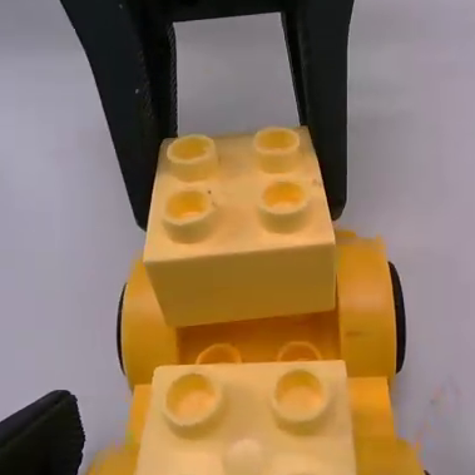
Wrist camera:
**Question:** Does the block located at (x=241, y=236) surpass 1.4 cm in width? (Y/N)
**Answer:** Y

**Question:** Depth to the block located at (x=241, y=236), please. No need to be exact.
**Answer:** 9 cm

